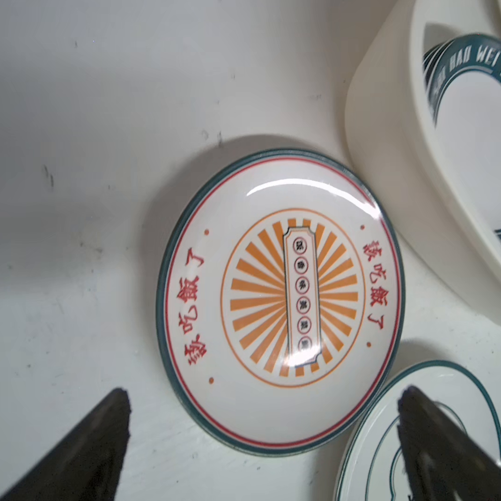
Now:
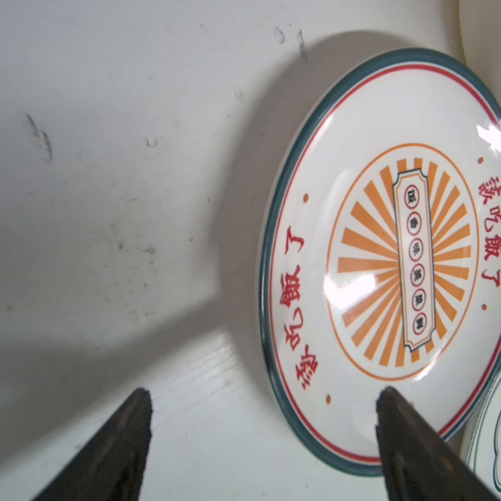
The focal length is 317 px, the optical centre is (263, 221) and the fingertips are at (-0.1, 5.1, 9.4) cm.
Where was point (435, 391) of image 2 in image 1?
[315, 405]
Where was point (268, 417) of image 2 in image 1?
[162, 383]
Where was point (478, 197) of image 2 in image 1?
[363, 255]
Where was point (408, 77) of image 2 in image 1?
[297, 164]
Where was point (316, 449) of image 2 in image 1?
[194, 415]
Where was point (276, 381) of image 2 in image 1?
[164, 350]
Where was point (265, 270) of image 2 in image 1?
[165, 269]
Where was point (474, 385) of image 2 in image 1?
[350, 408]
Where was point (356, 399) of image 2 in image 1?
[237, 390]
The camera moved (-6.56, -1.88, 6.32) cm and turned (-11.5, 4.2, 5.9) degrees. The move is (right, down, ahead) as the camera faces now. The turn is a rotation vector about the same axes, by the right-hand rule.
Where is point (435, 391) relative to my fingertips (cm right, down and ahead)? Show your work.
Same point in image 1: (315, 405)
Lens distortion: small
Corrected for the turn = (315, 405) rotated by (11.5, -4.2, -5.9) degrees = (302, 322)
Shift in x = 302 − 435 = -133 px
Pixels from centre = 302 − 263 = 39 px
Depth = (focal length × move right − pixels from centre × move ahead) / shift = (317 × (-6.56) − 39 × 6.32) / (-133) = (-2079.52 − 246.48) / (-133) = -2326 / (-133) = 17.5 cm
Right of the camera ≈ 9.5 cm
Down from the camera ≈ 8.8 cm
From the fingertips = (right, down, depth) − fingertips = (9.5, 8.8, 17.5) − (-0.1, 5.1, 9.4) = (9.6, 3.7, 8.1) cm
Is that point where the fingertips would close? no
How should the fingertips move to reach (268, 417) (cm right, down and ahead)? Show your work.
Same point in image 1: (162, 383)
Lens distortion: small
Corrected for the turn = (162, 383) rotated by (11.5, -4.2, -5.9) degrees = (158, 322)
Shift in x = 158 − 268 = -110 px
Pixels from centre = 158 − 263 = -105 px
Depth = (focal length × move right − pixels from centre × move ahead) / shift = (317 × (-6.56) − (-105) × 6.32) / (-110) = (-2079.52 − (-663.6)) / (-110) = -1415.92 / (-110) = 12.9 cm
Right of the camera ≈ 0.2 cm
Down from the camera ≈ 7.5 cm
From the fingertips = (right, down, depth) − fingertips = (0.2, 7.5, 12.9) − (-0.1, 5.1, 9.4) = (0.3, 2.4, 3.5) cm
Is that point where the fingertips would close? no
